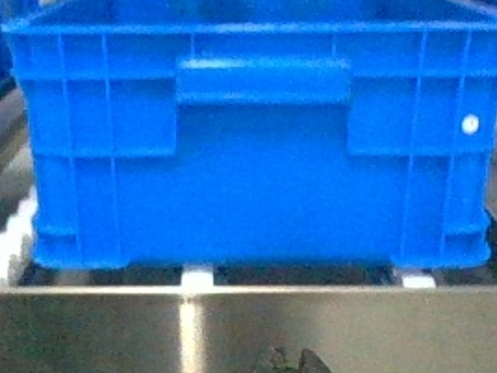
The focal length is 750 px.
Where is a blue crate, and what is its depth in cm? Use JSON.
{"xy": [279, 114], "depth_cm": 46.5}
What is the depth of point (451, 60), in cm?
44.8
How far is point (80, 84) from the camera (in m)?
0.459
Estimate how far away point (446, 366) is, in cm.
47.4
